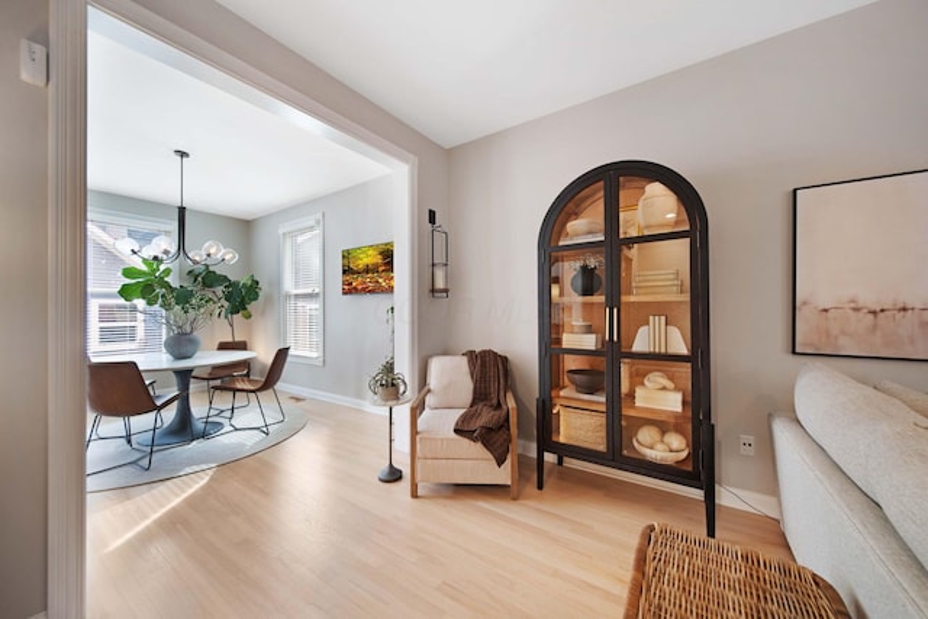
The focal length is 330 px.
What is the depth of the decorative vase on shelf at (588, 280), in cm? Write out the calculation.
Edge pixels: (585, 264), (585, 296)
Real size ≈ 20.6 cm
Size in pixels = 296 - 264 = 32 px
Distance from the camera = focal length × real size / size in pixels = 330 × 20.6 / 32 = 212.4 cm
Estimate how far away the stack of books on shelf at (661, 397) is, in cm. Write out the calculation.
Edge pixels: (634, 396), (683, 401)
Real size ≈ 28.3 cm
Size in pixels = √((683 - 634)² + (401 - 396)²) = 49 px
Distance from the camera = focal length × real size / size in pixels = 330 × 28.3 / 49 = 190.6 cm
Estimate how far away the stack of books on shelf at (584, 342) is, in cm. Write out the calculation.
Edge pixels: (562, 341), (601, 341)
Real size ≈ 25.0 cm
Size in pixels = 601 - 562 = 39 px
Distance from the camera = focal length × real size / size in pixels = 330 × 25.0 / 39 = 211.5 cm
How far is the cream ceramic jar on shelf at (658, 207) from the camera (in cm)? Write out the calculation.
Edge pixels: (656, 181), (656, 232)
Real size ≈ 28.2 cm
Size in pixels = 232 - 181 = 51 px
Distance from the camera = focal length × real size / size in pixels = 330 × 28.2 / 51 = 182.5 cm
